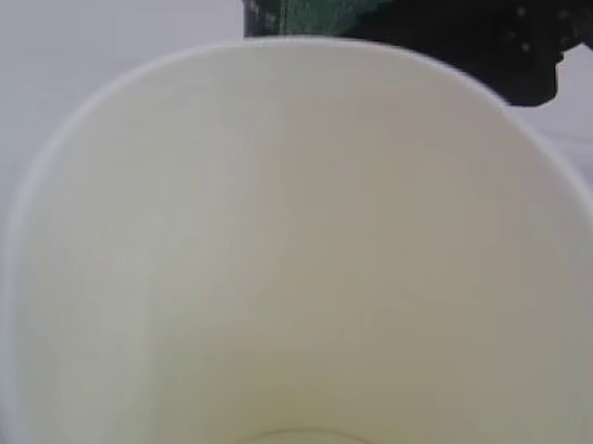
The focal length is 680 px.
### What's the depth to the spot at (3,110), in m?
approximately 0.367 m

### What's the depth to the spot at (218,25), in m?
approximately 0.498 m

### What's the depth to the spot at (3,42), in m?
approximately 0.434 m

